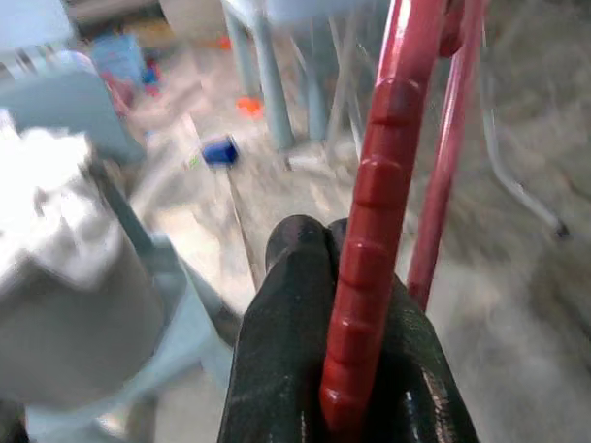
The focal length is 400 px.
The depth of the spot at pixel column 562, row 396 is 788 mm.
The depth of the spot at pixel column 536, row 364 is 816 mm.
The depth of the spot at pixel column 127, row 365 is 578 mm.
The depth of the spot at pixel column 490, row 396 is 797 mm.
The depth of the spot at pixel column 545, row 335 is 840 mm.
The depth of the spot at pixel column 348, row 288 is 55 mm.
